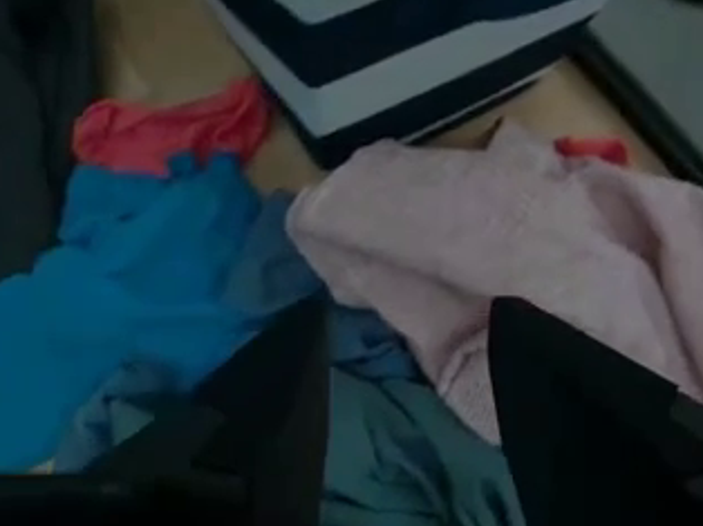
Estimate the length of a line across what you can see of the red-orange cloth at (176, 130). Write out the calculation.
Real size ≈ 14.5 cm
Edge pixels: (76, 145), (270, 116)
Size in the image = √((270 − 76)² + (145 − 116)²) = 196 px
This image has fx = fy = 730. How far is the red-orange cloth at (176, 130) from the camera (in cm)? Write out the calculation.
Distance = focal length × real size ÷ size in the image = 730 × 14.5 ÷ 196 = 54.0 cm
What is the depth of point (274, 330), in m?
0.090
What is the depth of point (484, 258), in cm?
40.3
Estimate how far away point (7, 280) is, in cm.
48.7
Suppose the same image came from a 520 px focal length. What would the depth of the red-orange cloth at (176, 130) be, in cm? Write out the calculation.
Distance = focal length × real size ÷ size in the image = 520 × 14.5 ÷ 196 = 38.5 cm
